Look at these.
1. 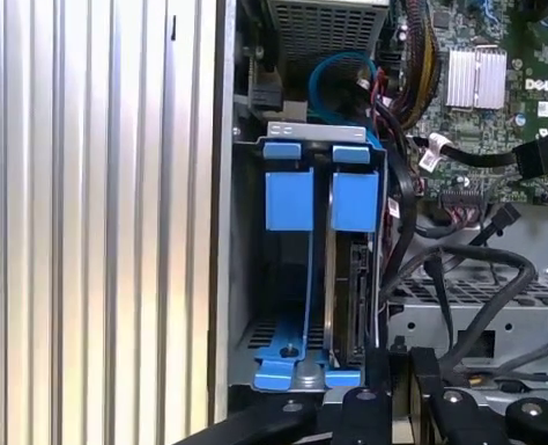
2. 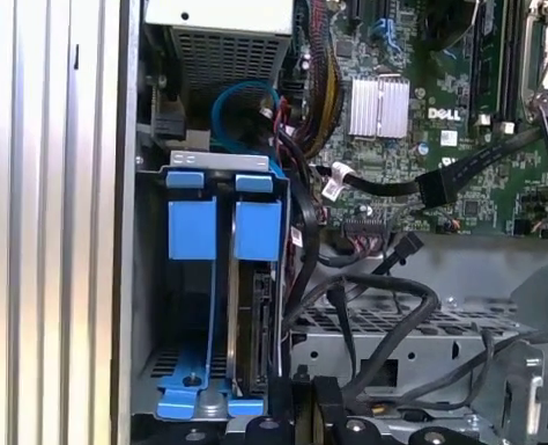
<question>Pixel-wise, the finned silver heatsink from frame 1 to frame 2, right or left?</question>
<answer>left</answer>
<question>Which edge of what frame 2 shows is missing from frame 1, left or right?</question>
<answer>right</answer>
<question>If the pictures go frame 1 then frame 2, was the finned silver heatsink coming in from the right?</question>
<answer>yes</answer>
